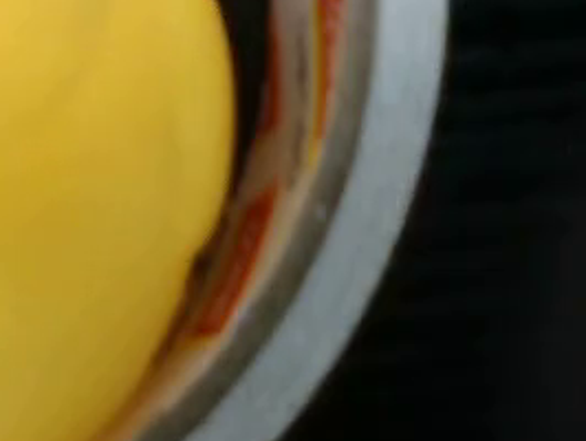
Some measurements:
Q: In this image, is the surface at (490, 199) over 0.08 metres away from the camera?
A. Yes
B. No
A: A
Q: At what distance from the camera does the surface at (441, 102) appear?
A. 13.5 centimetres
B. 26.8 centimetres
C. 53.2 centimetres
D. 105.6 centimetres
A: A
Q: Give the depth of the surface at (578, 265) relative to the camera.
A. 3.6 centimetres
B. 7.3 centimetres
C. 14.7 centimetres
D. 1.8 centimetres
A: C
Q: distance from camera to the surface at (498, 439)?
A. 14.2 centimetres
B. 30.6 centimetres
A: A
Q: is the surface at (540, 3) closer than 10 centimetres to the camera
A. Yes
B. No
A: B
